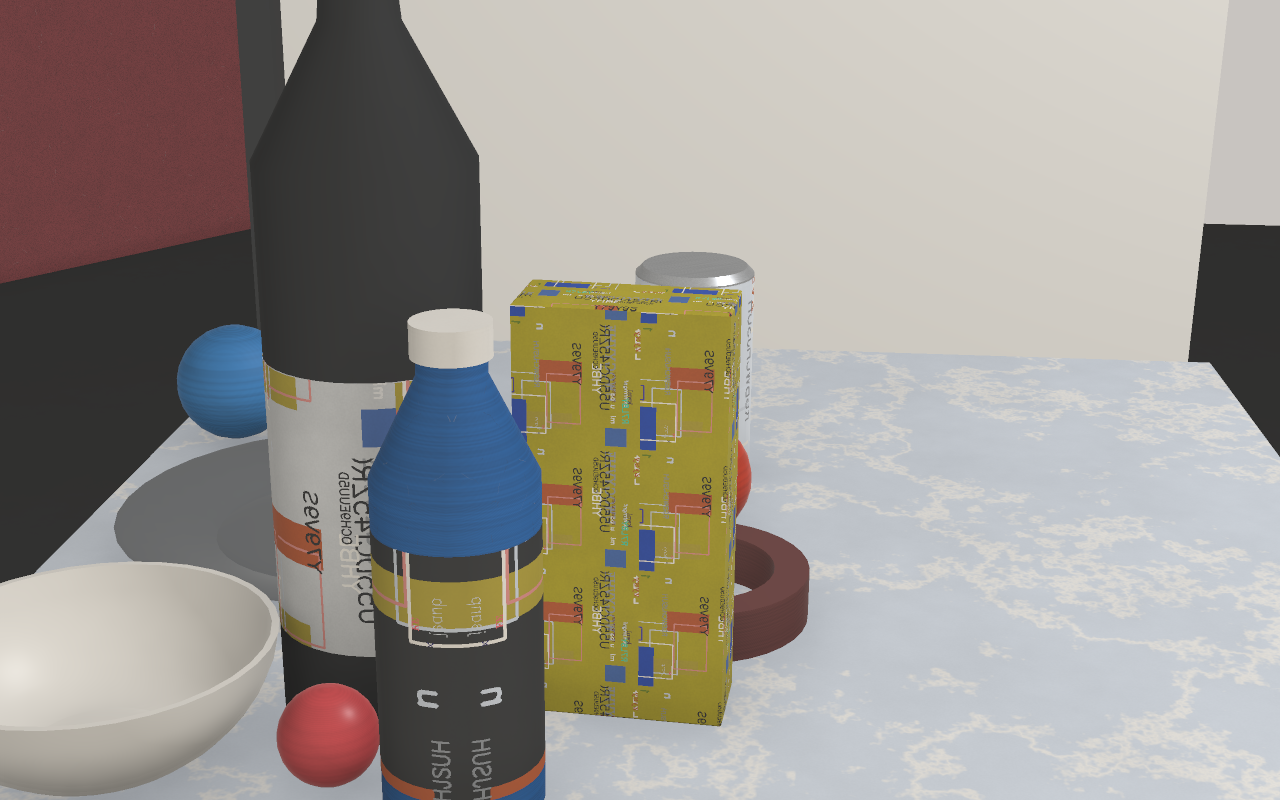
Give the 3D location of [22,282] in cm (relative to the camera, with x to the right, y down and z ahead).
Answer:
(-160.7, -30.6, 453.3)

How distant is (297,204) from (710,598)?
227 mm

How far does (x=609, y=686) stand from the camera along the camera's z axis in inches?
28.61

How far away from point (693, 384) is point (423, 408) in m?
0.119

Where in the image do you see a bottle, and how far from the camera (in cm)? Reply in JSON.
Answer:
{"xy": [457, 579], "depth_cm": 61.1}

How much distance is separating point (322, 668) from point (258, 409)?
13.64 inches

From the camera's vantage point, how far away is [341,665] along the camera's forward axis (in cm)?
69.9

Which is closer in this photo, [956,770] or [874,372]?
[956,770]

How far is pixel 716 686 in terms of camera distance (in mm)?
718

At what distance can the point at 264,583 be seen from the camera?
2.718 ft

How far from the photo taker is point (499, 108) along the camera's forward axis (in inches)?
51.23

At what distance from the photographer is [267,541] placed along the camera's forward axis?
0.893 m

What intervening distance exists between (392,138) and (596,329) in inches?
4.24

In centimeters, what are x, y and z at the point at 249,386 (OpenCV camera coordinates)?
(-22.7, -0.8, 101.3)

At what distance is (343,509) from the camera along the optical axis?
0.676 meters

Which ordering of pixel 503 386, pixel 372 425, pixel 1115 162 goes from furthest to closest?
pixel 1115 162 → pixel 503 386 → pixel 372 425

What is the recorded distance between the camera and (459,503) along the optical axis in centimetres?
60.2

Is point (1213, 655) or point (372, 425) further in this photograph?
point (1213, 655)
